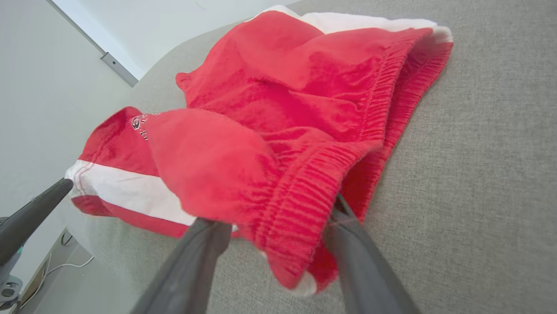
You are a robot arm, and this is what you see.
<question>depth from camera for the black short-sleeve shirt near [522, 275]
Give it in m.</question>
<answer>Can't see any black short-sleeve shirt</answer>
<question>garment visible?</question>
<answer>Yes</answer>
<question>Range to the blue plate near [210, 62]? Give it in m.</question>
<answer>Not in this picture</answer>
